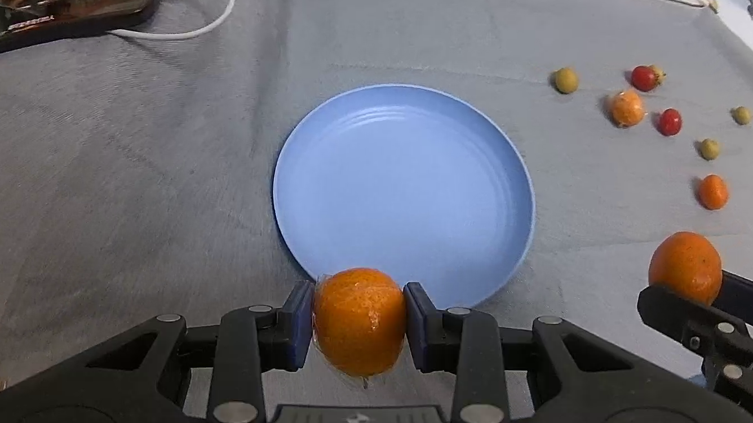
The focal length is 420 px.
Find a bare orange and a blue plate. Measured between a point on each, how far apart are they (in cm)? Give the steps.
Bare orange: pixel (359, 305), depth ~ 12.8 cm
Blue plate: pixel (399, 181), depth ~ 33.2 cm
Offset in the image plane ~ 5.3 cm
Depth offset = 33.2 - 12.8 = 20.4 cm
Total distance = sqrt(offset in the image plane**2 + depth offset**2) = sqrt(5.3**2 + 20.4**2) = 21.1 cm
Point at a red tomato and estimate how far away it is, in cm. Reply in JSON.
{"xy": [669, 122], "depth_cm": 37.8}
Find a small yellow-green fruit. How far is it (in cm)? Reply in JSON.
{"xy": [565, 79], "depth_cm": 40.0}
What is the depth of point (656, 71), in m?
0.410
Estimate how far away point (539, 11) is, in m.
0.468
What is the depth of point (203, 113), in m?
0.252
